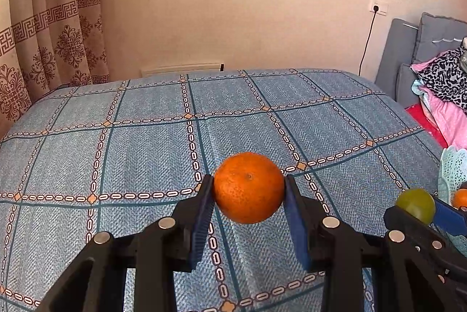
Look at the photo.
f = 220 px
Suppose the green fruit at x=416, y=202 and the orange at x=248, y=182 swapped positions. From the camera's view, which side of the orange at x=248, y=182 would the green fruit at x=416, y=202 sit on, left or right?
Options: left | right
left
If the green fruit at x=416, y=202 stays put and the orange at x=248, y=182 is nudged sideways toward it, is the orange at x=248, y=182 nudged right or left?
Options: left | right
right
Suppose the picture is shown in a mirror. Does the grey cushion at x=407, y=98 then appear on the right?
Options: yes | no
no
